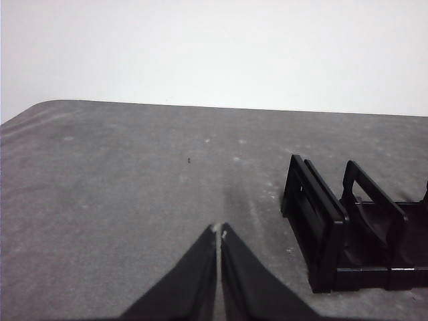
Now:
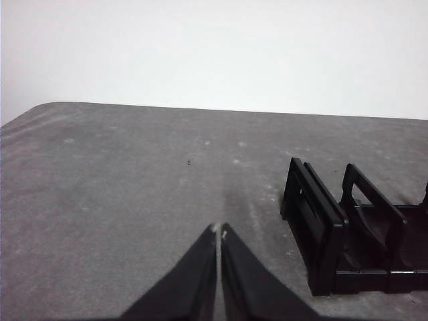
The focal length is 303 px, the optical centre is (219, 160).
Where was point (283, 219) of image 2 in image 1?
[284, 216]
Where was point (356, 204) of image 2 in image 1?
[356, 202]
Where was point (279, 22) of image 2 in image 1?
[279, 19]
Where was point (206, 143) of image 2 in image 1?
[207, 141]
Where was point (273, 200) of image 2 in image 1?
[273, 197]
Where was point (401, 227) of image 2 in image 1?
[402, 224]
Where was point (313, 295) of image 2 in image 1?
[314, 292]
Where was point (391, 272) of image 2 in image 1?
[392, 269]
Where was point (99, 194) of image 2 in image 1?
[99, 192]
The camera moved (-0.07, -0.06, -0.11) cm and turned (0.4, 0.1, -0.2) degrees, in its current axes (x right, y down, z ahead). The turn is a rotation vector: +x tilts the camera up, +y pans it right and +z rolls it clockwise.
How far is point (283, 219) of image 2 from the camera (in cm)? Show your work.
Same point in image 1: (284, 216)
Lens distortion: small
Without the rotation = (284, 216) rotated by (-0.4, -0.1, 0.2) degrees = (283, 218)
Disparity in y = 218 - 219 = -1 px, too small to triangulate
Depth ≈ 36.6 cm
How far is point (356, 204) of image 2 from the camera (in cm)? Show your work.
Same point in image 1: (356, 202)
Lens distortion: small
Without the rotation = (356, 202) rotated by (-0.4, -0.1, 0.2) degrees = (355, 205)
Disparity in x = 355 - 356 = -1 px, too small to triangulate
Depth ≈ 36.0 cm
